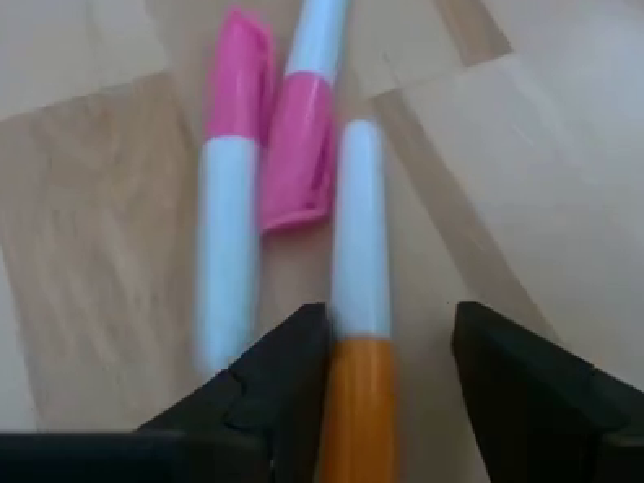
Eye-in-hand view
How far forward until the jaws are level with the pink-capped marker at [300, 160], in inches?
I'd say 0.6 inches.
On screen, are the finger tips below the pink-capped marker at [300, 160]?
Yes.
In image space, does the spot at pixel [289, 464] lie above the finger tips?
No.
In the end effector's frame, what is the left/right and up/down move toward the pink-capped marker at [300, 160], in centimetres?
You'd move 2.1 centimetres left and 3.2 centimetres up.
